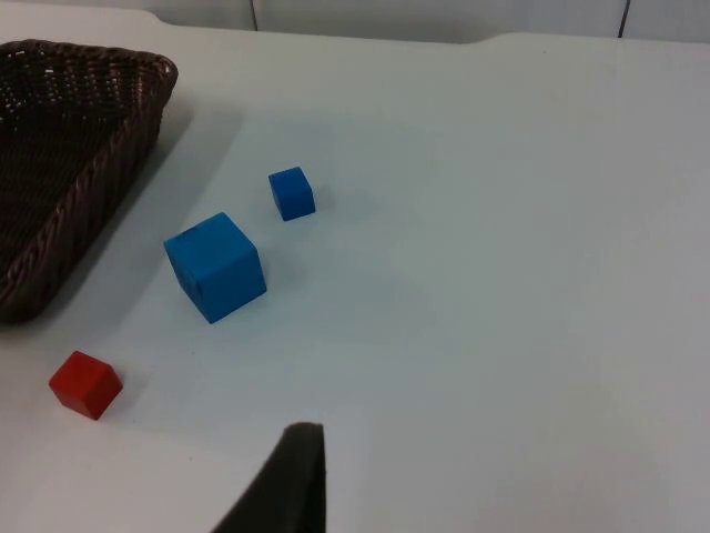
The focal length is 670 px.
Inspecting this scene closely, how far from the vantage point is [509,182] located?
57.5cm

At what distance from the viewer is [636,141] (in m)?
0.599

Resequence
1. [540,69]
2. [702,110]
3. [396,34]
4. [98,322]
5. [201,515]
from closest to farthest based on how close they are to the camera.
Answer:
[201,515]
[98,322]
[702,110]
[540,69]
[396,34]

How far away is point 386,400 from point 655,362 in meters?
0.179

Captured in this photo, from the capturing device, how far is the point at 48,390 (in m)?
0.467

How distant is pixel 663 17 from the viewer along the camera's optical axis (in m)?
0.681

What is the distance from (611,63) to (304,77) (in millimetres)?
307

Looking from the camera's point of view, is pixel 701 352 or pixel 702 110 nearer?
pixel 701 352

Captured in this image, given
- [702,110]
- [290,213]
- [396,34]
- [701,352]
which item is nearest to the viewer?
[701,352]

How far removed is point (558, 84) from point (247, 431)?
45.3 cm

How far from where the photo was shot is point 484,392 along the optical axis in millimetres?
444

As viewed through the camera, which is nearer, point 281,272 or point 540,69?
point 281,272

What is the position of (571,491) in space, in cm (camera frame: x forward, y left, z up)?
(39.8, -12.7, -12.0)

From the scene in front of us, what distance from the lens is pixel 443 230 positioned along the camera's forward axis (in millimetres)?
544

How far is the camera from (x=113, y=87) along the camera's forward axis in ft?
2.065

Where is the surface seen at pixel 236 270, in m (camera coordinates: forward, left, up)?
(0.473, 0.082, 0.011)

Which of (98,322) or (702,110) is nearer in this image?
(98,322)

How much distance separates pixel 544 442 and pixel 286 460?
1.153 feet

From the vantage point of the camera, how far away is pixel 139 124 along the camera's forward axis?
1.814 ft

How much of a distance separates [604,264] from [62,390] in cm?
38.9

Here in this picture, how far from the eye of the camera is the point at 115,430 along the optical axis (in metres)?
0.443

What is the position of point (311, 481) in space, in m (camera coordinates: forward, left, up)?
(0.092, 0.006, -0.026)

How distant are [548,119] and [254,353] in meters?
0.355
